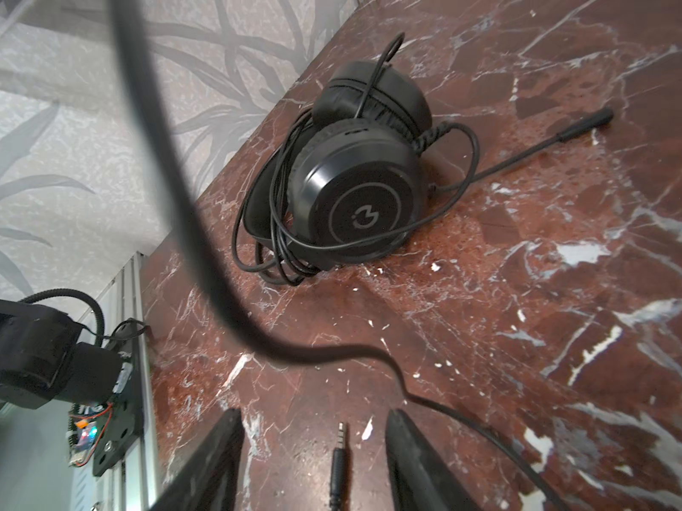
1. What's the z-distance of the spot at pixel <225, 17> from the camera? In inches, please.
Approximately 20.9 inches
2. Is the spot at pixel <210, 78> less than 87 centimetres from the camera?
Yes
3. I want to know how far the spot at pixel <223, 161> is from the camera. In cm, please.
Approximately 62.5 centimetres
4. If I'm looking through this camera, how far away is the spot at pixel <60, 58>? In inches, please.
Approximately 16.5 inches
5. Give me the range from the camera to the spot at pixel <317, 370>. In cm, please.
Approximately 22.5 centimetres
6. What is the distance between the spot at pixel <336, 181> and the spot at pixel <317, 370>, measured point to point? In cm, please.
Approximately 13.6 centimetres
